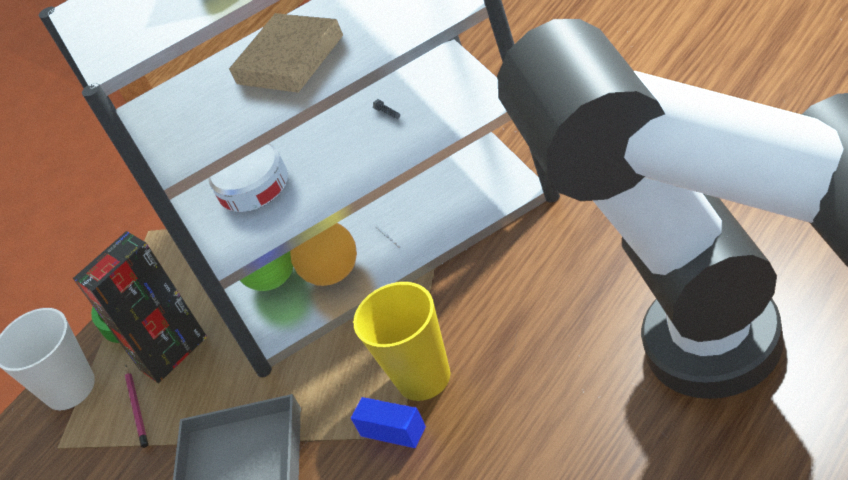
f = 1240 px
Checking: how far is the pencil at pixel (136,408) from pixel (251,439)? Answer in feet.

0.5

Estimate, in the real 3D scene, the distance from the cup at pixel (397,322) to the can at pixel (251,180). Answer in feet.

0.7

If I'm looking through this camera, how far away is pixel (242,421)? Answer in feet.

4.5

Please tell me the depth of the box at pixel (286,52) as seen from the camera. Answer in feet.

4.2

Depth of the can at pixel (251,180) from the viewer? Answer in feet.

4.5

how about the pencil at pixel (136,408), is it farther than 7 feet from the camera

no

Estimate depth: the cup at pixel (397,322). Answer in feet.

4.4

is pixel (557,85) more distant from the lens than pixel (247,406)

no

